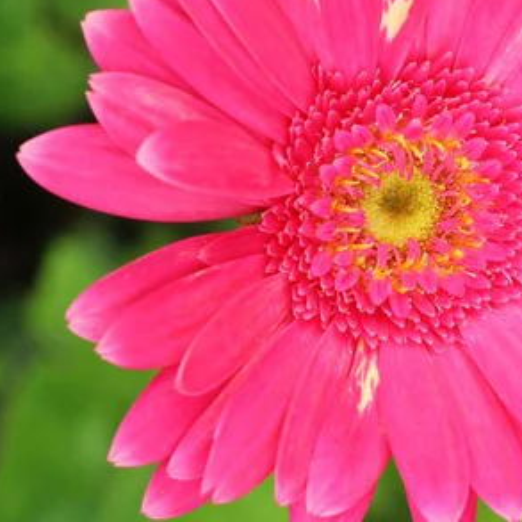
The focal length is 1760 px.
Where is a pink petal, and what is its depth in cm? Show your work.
Position in the image: (113, 179)
Endpoints: (20, 146), (244, 214)
Size in the image = √((244 - 20)² + (214 - 146)²) = 234 px
Actual size ≈ 2.5 cm
Distance = focal length × actual size / size in the image = 1760 × 2.5 / 234 = 18.8 cm
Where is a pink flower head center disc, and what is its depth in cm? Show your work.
Position in the image: (403, 205)
Endpoints: (342, 330), (467, 70)
Size in the image = √((467 - 342)² + (330 - 70)²) = 288 px
Actual size ≈ 3.7 cm
Distance = focal length × actual size / size in the image = 1760 × 3.7 / 288 = 22.6 cm
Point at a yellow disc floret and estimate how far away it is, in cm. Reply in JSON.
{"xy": [401, 209], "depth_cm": 23.5}
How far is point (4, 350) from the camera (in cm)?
28.7
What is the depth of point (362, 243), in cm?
22.9
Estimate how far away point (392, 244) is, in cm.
23.2
